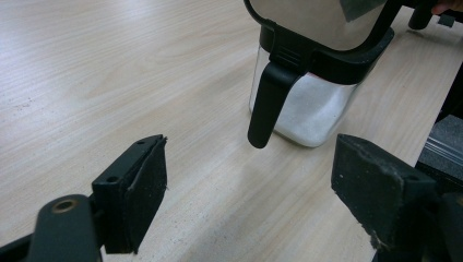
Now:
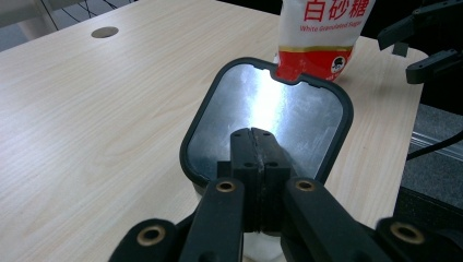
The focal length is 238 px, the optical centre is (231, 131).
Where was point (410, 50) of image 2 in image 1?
[456, 23]
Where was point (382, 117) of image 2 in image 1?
[423, 68]
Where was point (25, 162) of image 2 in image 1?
[84, 50]
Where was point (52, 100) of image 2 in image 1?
[107, 12]
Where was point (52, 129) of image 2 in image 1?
[108, 31]
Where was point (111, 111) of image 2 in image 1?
[162, 27]
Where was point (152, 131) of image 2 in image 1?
[200, 45]
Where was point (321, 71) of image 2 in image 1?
hidden
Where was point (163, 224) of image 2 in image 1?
on the gripper
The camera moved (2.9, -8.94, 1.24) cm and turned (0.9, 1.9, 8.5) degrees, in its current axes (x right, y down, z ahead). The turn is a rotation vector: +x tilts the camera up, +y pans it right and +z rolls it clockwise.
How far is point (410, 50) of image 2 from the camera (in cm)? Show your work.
In image 1: (456, 23)
Lens distortion: small
Without the rotation = (456, 23) rotated by (-0.9, -1.9, -8.5) degrees = (423, 0)
Disparity in y = 0 − 50 = -50 px
Pixels from centre = 0 − 131 = -131 px
Depth = (focal length × move down − pixels from centre × move ahead) ÷ disparity = (238 × (-8.94) − (-131) × 1.24) ÷ (-50) = (-2127.72 − (-162.44)) ÷ (-50) = -1965.28 ÷ (-50) = 39.3 cm
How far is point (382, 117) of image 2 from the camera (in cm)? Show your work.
In image 1: (423, 68)
Lens distortion: small
Without the rotation = (423, 68) rotated by (-0.9, -1.9, -8.5) degrees = (399, 47)
Disparity in y = 47 − 117 = -70 px
Pixels from centre = 47 − 131 = -84 px
Depth = (focal length × move down − pixels from centre × move ahead) ÷ disparity = (238 × (-8.94) − (-84) × 1.24) ÷ (-70) = (-2127.72 − (-104.16)) ÷ (-70) = -2023.56 ÷ (-70) = 28.9 cm
